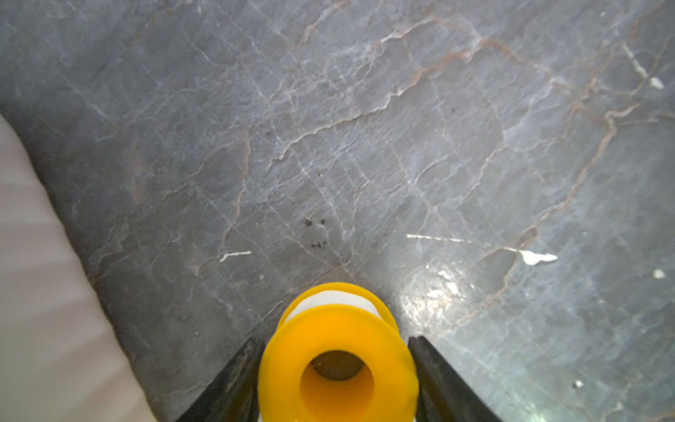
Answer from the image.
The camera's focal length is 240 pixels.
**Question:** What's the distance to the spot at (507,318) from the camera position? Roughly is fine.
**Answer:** 107 millimetres

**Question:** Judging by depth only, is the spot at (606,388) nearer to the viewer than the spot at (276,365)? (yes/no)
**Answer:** no

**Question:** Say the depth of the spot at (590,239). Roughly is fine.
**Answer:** 105 millimetres

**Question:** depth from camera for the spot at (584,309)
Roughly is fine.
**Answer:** 107 millimetres

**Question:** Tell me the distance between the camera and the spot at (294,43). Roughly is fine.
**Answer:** 101 millimetres

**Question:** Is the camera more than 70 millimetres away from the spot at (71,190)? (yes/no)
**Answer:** yes

